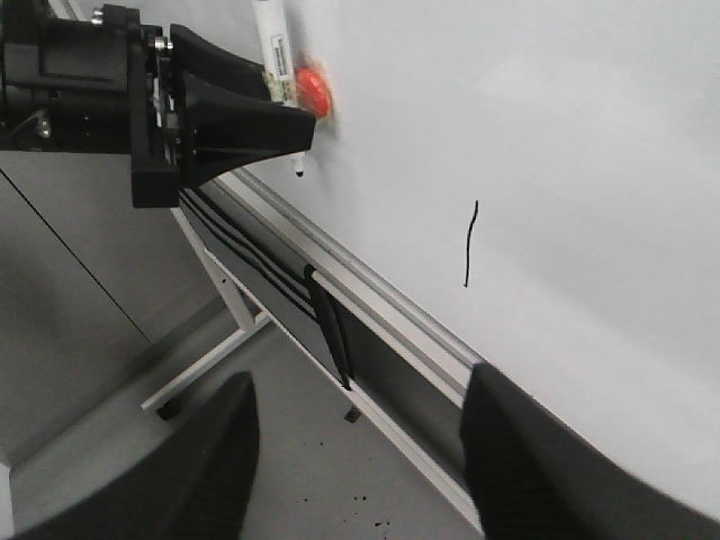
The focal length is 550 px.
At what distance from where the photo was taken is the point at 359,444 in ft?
3.959

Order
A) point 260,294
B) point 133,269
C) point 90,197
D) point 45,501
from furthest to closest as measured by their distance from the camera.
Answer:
point 45,501 > point 133,269 > point 90,197 > point 260,294

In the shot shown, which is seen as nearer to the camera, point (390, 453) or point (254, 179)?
point (254, 179)

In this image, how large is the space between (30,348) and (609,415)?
110.1 cm

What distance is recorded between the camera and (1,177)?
839mm

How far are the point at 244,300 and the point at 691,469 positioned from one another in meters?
1.095

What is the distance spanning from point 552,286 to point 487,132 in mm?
82

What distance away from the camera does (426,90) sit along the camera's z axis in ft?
0.798

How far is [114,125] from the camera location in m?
0.266

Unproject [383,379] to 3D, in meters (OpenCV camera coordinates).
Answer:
(0.023, 0.149, 0.675)

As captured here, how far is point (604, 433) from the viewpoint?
12.16 inches

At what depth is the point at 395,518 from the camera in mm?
1102

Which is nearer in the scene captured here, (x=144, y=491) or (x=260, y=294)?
(x=144, y=491)

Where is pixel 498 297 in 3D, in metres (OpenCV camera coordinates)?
(0.074, 0.022, 0.304)

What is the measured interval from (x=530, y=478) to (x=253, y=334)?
1.350 meters

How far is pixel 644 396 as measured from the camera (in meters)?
0.259

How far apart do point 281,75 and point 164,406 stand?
1.179m

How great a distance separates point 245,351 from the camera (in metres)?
1.385

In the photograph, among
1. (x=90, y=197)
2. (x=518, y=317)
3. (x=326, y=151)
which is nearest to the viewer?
(x=518, y=317)

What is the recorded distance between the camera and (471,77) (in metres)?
0.218

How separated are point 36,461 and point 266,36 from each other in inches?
52.89

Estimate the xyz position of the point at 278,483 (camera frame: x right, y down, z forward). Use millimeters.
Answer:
(-184, 479, 1181)

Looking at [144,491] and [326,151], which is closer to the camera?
[144,491]
